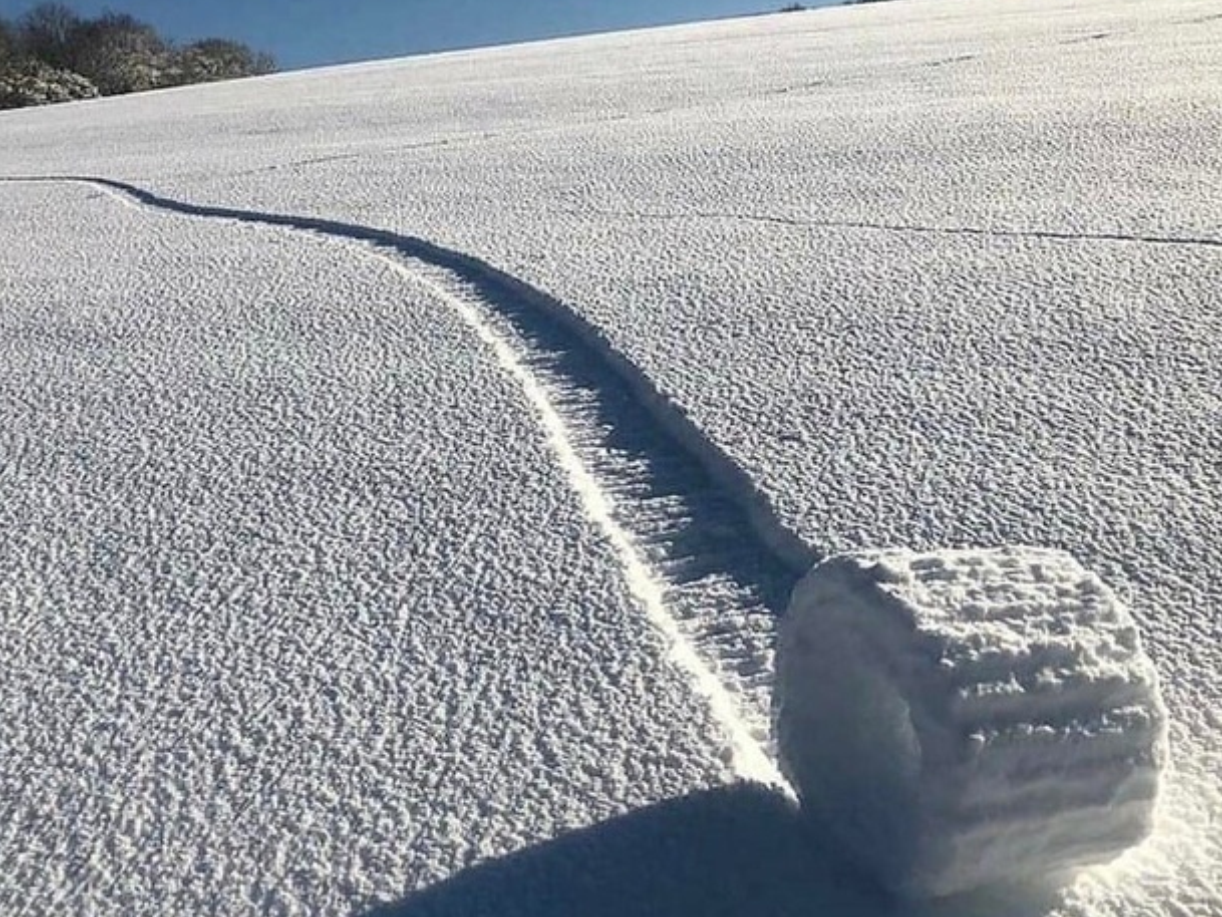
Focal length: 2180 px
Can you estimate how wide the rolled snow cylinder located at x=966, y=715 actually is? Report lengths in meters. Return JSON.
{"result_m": 0.44}
